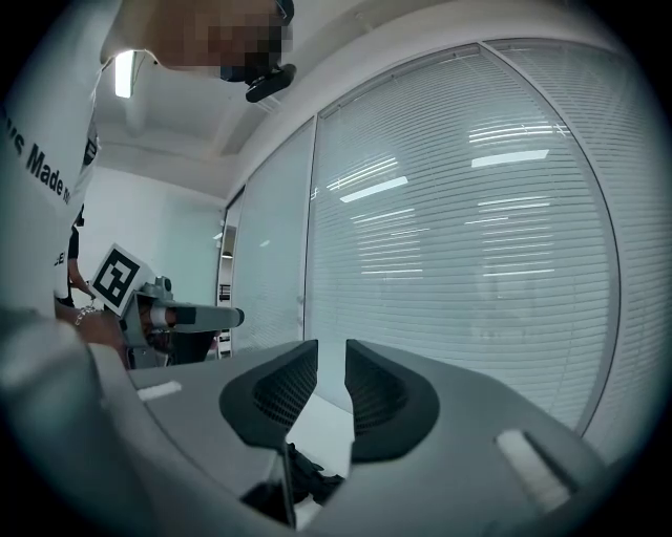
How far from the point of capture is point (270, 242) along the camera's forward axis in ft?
3.50

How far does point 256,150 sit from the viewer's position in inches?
68.60

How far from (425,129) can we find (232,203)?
9.307ft

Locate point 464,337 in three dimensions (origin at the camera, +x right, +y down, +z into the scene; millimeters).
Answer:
(343, 190, 334)

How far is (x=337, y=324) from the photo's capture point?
585 millimetres

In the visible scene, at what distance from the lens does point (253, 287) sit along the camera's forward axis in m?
1.17

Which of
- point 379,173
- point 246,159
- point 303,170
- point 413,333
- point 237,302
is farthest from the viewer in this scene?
point 246,159

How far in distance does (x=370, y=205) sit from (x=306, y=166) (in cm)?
65.1

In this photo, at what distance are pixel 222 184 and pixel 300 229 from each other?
2.92m

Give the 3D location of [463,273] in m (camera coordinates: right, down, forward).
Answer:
(0.343, 0.019, 0.359)

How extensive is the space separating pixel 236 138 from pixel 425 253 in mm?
3632

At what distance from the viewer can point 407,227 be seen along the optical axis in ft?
1.55

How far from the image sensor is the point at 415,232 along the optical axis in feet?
1.50

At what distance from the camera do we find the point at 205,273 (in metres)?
2.17

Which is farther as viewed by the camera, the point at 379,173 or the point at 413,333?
the point at 379,173

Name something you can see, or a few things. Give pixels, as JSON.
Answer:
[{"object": "umbrella", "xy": [312, 486]}]

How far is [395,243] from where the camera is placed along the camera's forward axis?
494 mm

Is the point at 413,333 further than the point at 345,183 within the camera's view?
No
